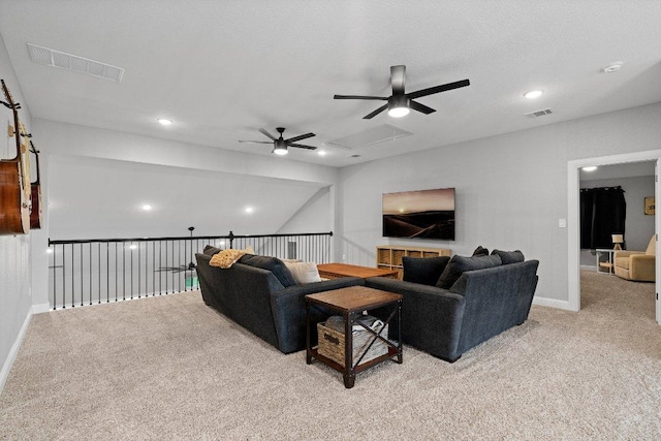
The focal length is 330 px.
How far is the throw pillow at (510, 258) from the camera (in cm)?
333.7
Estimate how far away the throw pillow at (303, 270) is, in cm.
318.8
